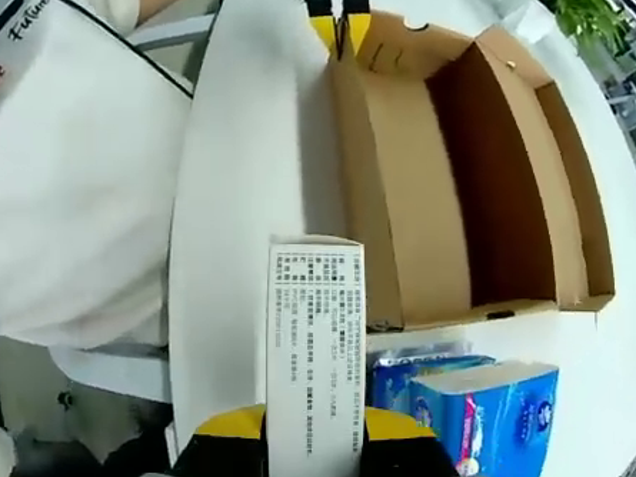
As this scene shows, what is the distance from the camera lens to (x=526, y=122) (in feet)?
0.809

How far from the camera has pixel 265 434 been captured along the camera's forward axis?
79 mm

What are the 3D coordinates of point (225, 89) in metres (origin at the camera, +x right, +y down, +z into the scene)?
(-0.095, -0.161, 0.282)

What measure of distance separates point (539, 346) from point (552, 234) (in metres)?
0.166

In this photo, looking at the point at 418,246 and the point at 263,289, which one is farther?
the point at 418,246

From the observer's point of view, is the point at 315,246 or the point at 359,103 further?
the point at 359,103

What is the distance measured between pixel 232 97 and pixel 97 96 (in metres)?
0.139

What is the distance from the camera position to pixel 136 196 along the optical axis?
0.216 meters

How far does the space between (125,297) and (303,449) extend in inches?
9.16

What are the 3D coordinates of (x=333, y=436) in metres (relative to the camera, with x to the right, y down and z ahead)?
(0.005, 0.055, 0.071)

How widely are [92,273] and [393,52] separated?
1.205 ft

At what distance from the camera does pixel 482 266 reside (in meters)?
0.272

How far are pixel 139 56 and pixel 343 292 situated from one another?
0.303 m

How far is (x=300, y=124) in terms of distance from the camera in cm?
28.4

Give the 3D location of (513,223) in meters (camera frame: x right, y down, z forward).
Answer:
(0.177, -0.018, 0.232)

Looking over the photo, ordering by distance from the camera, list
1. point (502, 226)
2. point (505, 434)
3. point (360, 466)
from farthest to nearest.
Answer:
point (502, 226) > point (505, 434) > point (360, 466)

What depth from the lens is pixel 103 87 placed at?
17.8cm

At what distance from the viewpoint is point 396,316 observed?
6.26 inches

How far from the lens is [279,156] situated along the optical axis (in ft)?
0.886

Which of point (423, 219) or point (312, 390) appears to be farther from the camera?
point (423, 219)

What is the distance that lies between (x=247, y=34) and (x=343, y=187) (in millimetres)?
245

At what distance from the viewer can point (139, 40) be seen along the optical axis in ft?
1.212

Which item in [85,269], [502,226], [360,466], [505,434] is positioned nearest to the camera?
[360,466]
